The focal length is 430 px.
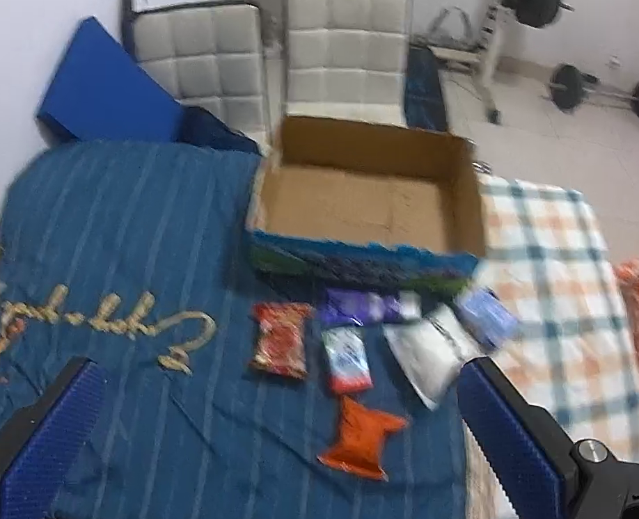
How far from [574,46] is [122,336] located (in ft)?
9.312

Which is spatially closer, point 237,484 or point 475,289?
point 237,484

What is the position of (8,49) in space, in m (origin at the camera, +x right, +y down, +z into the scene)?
(-0.556, -0.377, 0.552)

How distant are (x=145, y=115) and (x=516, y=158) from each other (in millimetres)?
1678

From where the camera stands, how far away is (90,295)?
58.9 centimetres

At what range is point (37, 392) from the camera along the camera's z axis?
0.493 m

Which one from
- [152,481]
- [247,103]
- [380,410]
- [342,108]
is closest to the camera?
[152,481]

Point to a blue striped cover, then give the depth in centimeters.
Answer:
(111, 249), 63.5 centimeters

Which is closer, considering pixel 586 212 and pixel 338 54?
pixel 586 212

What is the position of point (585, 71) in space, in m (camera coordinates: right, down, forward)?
(1.796, -1.198, 2.239)

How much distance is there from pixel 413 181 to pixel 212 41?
2.338 feet

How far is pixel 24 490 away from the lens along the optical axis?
0.064 metres

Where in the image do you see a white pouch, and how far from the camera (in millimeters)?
[428, 353], 537 millimeters

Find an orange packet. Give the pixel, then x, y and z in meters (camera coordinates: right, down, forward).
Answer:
(358, 438), at (0.050, 0.217, 0.486)

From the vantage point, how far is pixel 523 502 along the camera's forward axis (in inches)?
3.10

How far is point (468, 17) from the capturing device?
199.6 cm

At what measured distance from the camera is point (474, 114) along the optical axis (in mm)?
2057

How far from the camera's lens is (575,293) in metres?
0.646

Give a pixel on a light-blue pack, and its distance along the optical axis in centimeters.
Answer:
[487,316], 58.7 centimeters

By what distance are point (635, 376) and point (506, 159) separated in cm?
151.8

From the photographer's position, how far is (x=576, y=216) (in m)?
0.745
